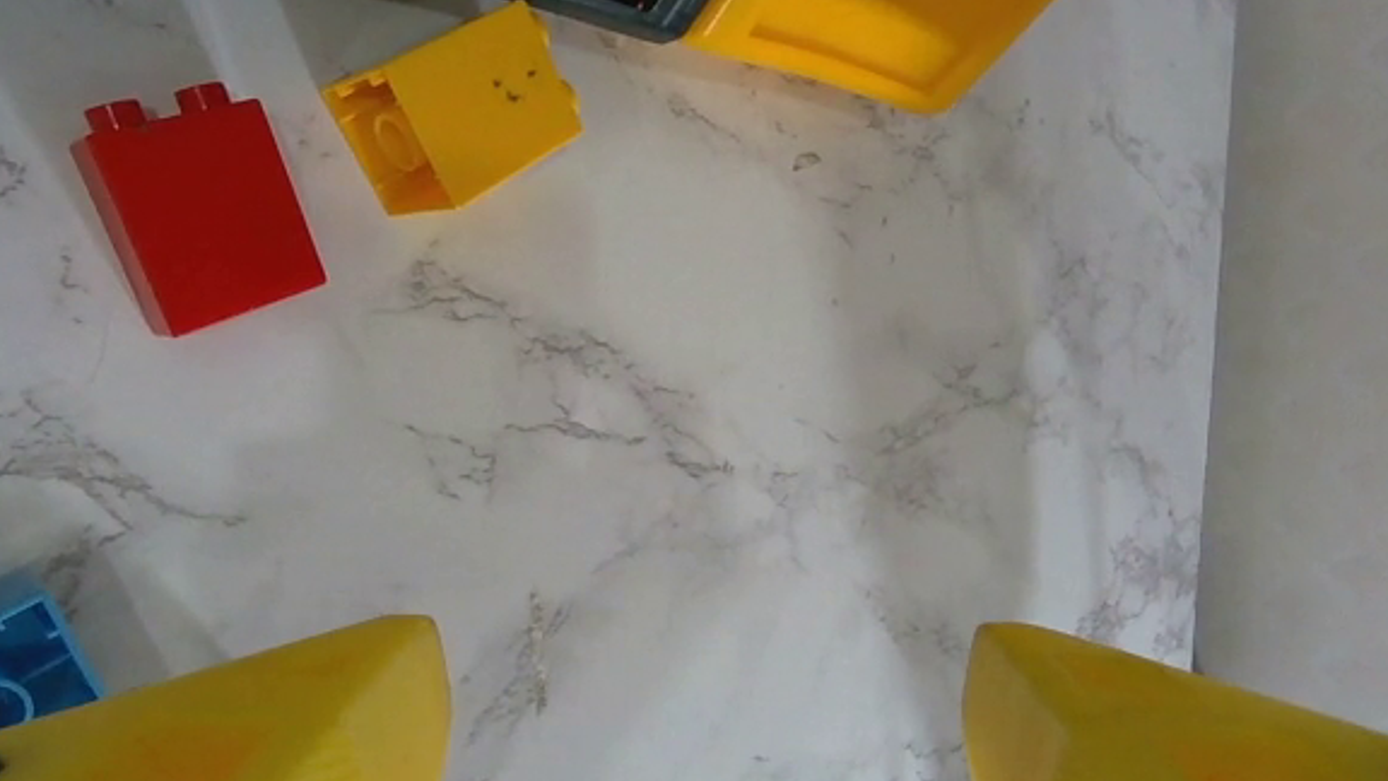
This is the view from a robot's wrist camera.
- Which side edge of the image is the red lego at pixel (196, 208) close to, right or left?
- Left.
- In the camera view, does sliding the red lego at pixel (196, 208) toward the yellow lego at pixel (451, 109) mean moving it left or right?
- Right.
